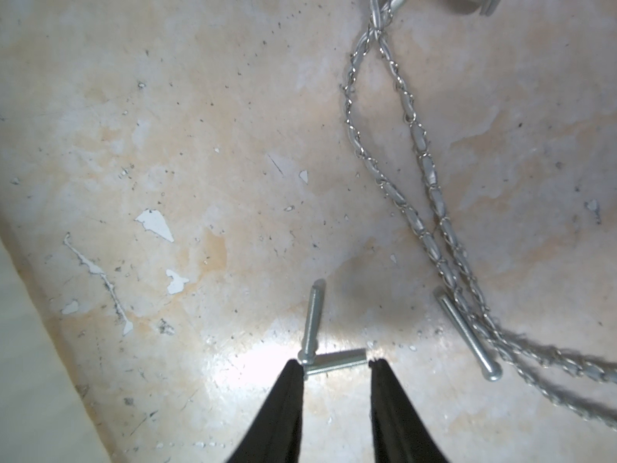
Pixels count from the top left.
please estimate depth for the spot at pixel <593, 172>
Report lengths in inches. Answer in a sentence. The spot at pixel <593, 172> is at a depth of 4.2in.
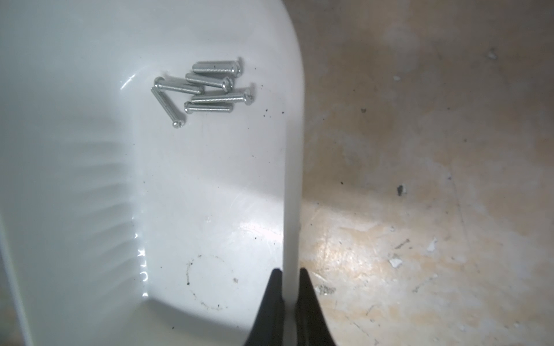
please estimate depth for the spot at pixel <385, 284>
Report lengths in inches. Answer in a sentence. The spot at pixel <385, 284> is at a depth of 5.1in.
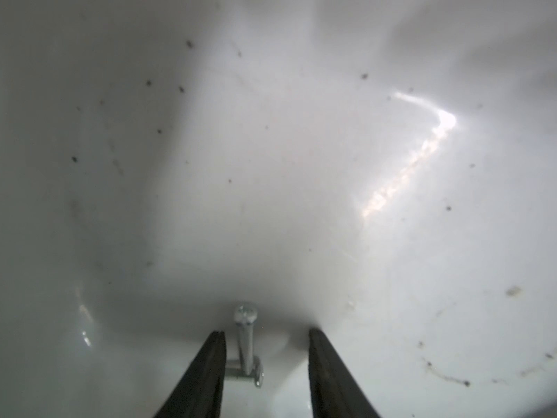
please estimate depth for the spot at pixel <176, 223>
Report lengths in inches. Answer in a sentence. The spot at pixel <176, 223> is at a depth of 3.0in.
